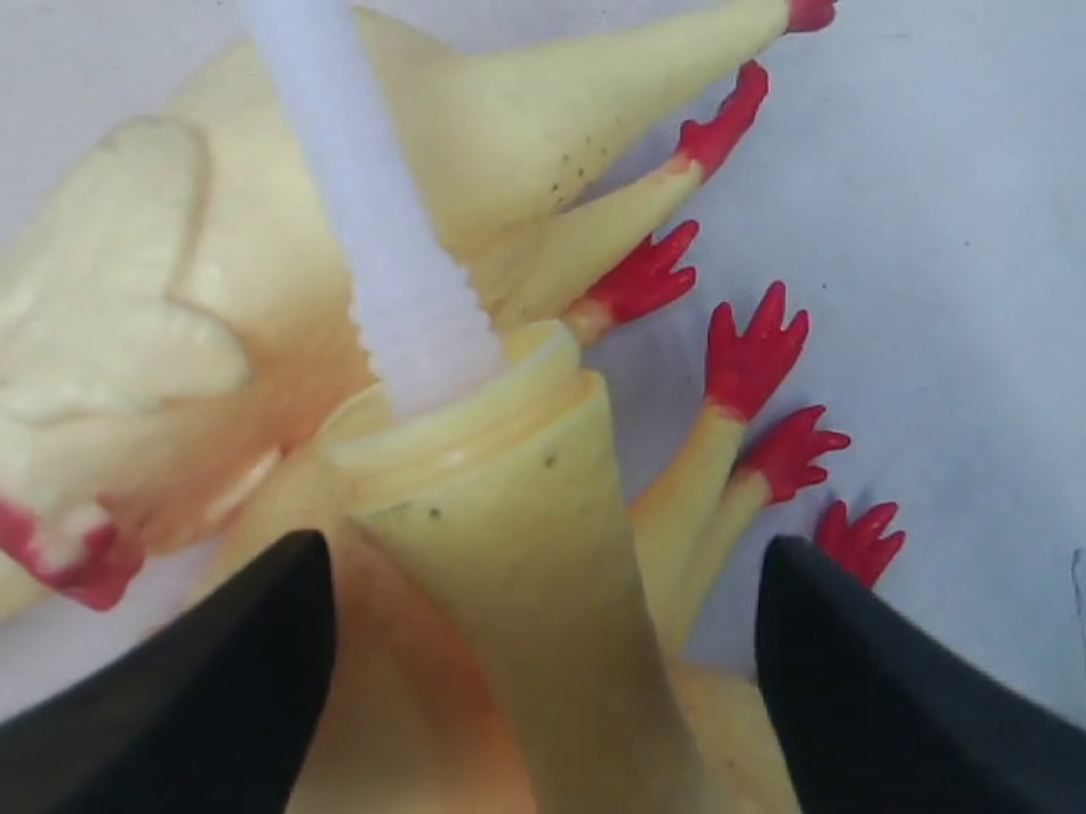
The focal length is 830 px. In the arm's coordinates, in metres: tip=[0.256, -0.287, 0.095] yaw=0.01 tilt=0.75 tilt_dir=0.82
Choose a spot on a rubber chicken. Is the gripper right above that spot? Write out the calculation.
Rubber chicken: pixel (190, 397)
Where the gripper would land: (551, 591)
Gap right in the image ≈ -0.045 m
Gap up in the image ≈ 0.027 m
Image right, in the arm's axes = (cos(yaw), sin(yaw)) = (cos(0.01), sin(0.01)) = (1.000, 0.010)
Image up, in the arm's axes = (-sin(yaw), cos(yaw)) = (-0.010, 1.000)
Move = gap right × image right + gap up × image up = -0.045 × (1.000, 0.010) + 0.027 × (-0.010, 1.000) = (-0.045, 0.027) m
Goal = tip + move = (0.256, -0.287) + (-0.045, 0.027) = (0.211, -0.260) m
Distance to move = √((-0.045)² + 0.027²) = 0.052 m
Lined up (within 0.02 m)? 0.052 ≥ 0.02, so no
